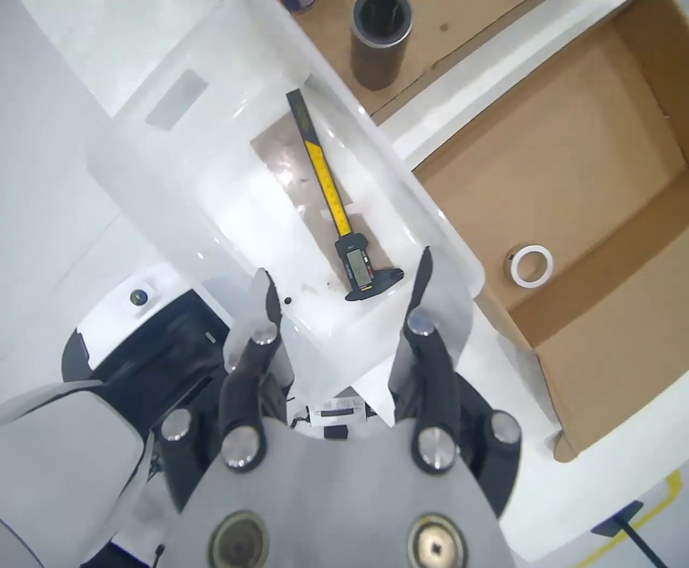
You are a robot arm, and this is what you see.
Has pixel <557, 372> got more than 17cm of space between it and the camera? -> Yes
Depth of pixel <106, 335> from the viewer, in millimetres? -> ~731mm
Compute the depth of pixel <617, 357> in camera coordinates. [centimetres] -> ~28.2cm
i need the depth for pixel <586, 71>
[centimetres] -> ~25.1cm
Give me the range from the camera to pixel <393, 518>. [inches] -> ~1.9in
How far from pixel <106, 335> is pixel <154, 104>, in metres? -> ~0.835m
